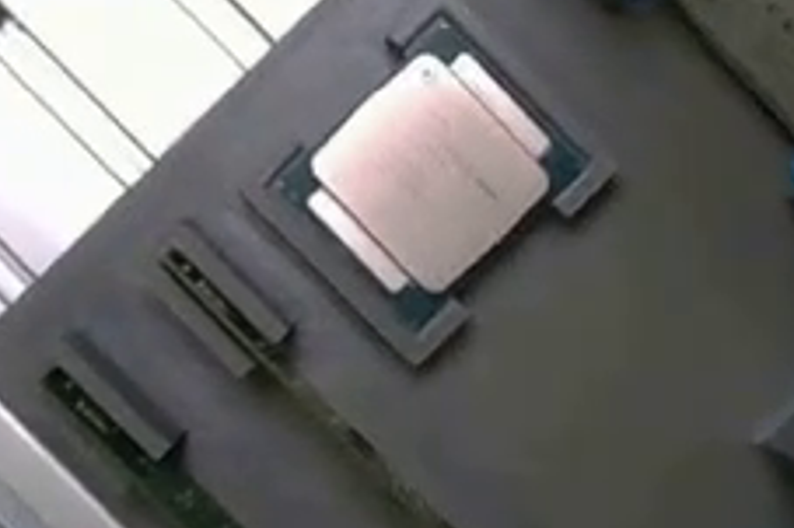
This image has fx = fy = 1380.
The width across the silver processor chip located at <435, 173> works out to 49 mm.
